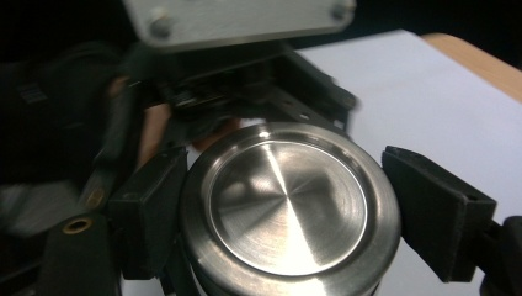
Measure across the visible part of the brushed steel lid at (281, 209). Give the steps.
True size ≈ 6.2 cm
Opposite edges: (181, 209), (397, 209)
Size in the image = 397 - 181 = 216 px
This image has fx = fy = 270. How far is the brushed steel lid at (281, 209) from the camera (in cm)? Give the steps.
Distance from the camera = focal length × true size / size in the image = 270 × 6.2 / 216 = 7.8 cm
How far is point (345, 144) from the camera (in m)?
0.09
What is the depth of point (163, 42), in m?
0.07
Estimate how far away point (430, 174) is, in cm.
7.4
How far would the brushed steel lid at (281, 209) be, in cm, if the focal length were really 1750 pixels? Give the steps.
Distance from the camera = focal length × true size / size in the image = 1750 × 6.2 / 216 = 50.2 cm
